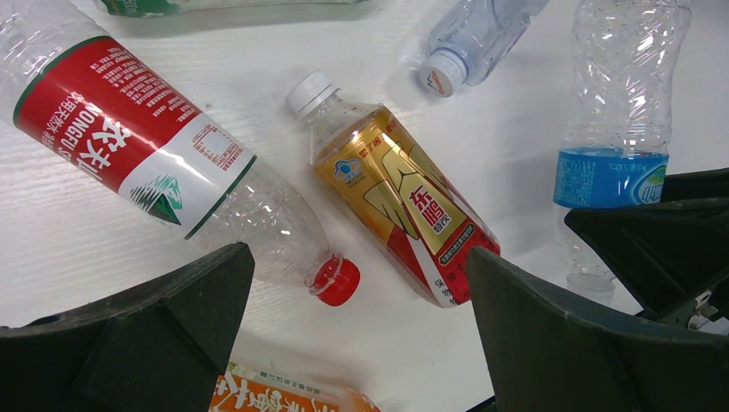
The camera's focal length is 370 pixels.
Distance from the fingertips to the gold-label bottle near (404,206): 8.9 centimetres.
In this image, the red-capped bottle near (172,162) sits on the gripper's left.
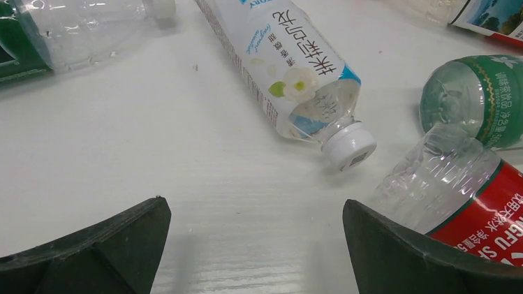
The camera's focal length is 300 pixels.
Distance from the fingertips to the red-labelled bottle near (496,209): 11.3 centimetres.
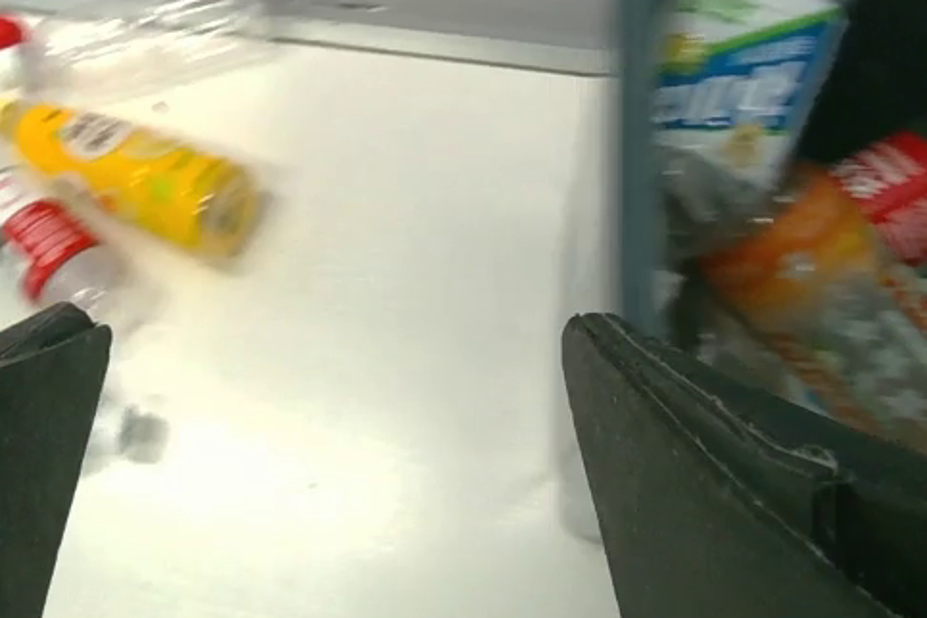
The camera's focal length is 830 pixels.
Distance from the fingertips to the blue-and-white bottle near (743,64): 23.3 centimetres.
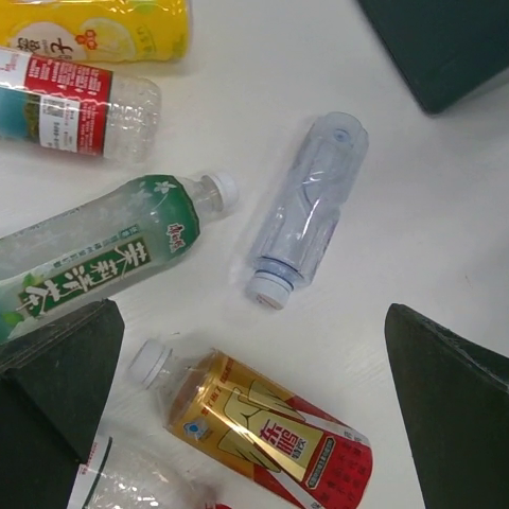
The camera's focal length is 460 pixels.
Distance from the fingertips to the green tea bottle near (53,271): 18.3 centimetres.
